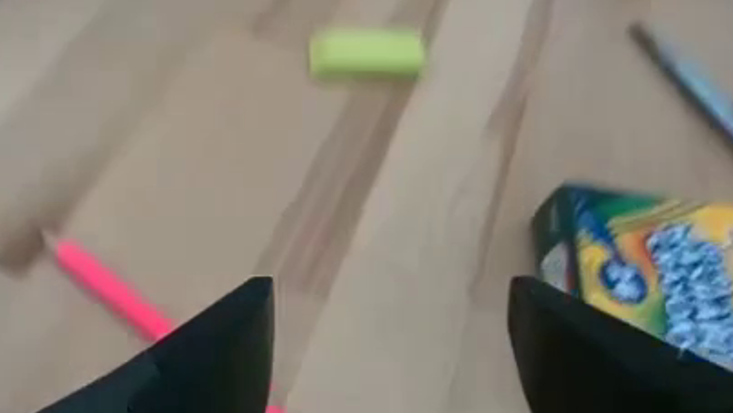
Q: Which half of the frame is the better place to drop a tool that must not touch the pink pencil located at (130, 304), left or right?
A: right
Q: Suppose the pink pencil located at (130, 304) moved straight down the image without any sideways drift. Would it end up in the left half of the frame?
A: yes
